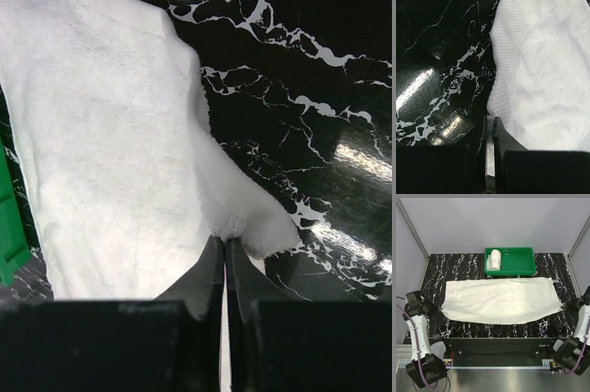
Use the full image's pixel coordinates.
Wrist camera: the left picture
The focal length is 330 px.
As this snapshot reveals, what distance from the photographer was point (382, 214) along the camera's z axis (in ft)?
0.782

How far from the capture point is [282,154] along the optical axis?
0.254 metres

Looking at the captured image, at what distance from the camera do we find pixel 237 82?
0.241 m

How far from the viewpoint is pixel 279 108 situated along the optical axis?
0.236 m

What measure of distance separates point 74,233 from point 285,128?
1.165ft

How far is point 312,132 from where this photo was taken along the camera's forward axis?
232 millimetres

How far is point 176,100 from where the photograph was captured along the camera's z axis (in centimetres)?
27.6

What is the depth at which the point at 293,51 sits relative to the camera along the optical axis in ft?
0.686

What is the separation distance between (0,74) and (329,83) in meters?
0.333

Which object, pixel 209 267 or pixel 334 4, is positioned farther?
pixel 334 4

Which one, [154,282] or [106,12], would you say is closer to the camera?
[106,12]

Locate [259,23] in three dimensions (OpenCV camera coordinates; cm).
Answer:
(4.1, -11.2, 21.1)

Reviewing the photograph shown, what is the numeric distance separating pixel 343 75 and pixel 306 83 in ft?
0.078

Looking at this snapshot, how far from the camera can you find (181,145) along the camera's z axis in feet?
0.988

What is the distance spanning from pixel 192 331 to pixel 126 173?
1.053 ft

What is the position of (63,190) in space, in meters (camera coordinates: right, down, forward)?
(-0.165, -0.007, 0.431)

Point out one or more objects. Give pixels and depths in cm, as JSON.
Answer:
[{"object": "towel", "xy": [108, 136], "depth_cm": 33.6}]

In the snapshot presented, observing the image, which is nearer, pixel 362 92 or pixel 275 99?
pixel 362 92
